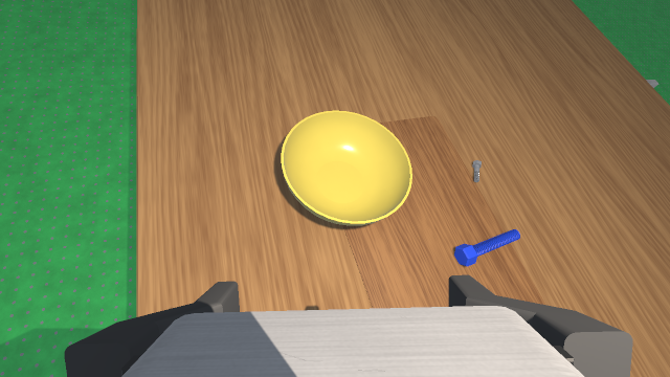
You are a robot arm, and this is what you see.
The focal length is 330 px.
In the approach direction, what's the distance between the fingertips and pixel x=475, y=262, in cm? It's 30.3 centimeters.
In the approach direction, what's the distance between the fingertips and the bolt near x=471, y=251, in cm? It's 29.8 centimeters.
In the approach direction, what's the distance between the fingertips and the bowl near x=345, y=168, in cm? It's 36.1 centimeters.
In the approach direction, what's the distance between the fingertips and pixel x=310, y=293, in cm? It's 24.7 centimeters.
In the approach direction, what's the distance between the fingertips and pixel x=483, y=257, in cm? It's 32.6 centimeters.
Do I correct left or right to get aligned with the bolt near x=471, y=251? Confirmed: right.
